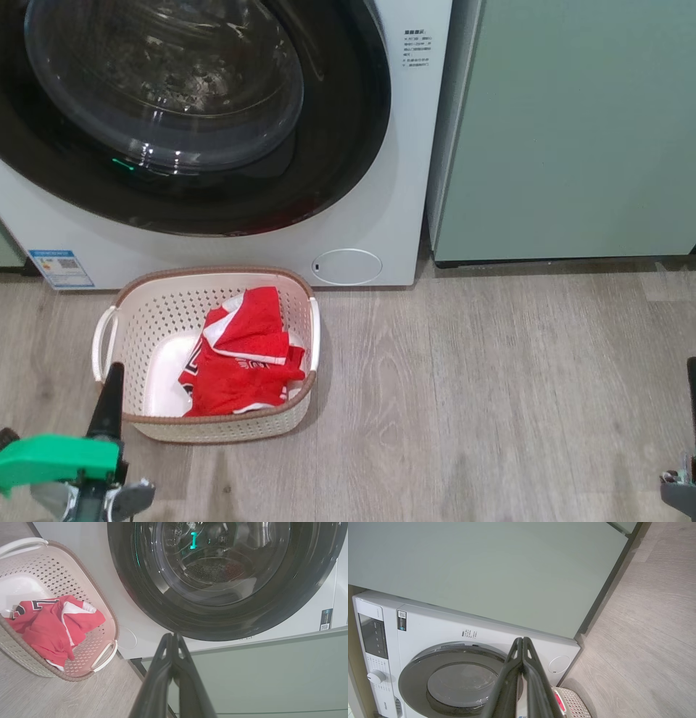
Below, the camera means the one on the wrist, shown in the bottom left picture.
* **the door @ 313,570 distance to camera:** 337mm
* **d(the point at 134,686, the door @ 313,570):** 785mm
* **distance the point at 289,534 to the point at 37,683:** 710mm
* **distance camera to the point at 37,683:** 413mm
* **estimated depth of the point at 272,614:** 409mm
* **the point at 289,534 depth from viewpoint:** 340mm
